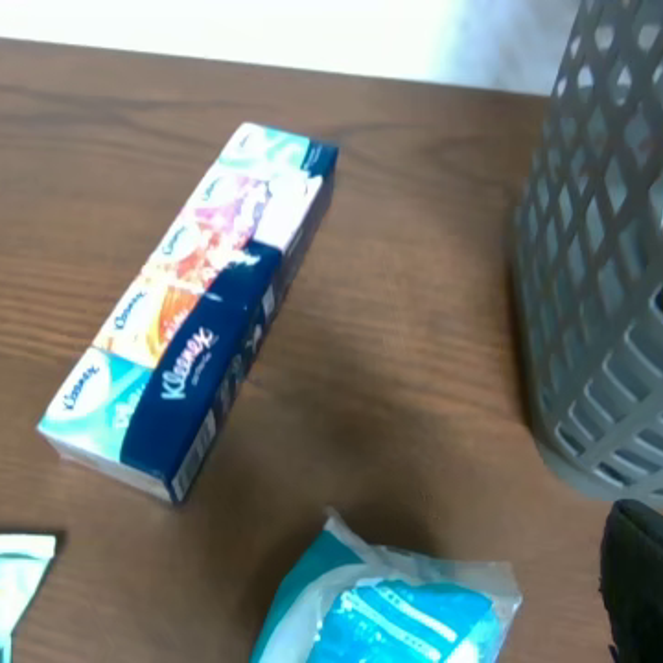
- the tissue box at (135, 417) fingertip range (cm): 22
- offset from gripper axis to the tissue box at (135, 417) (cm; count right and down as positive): -7, 10
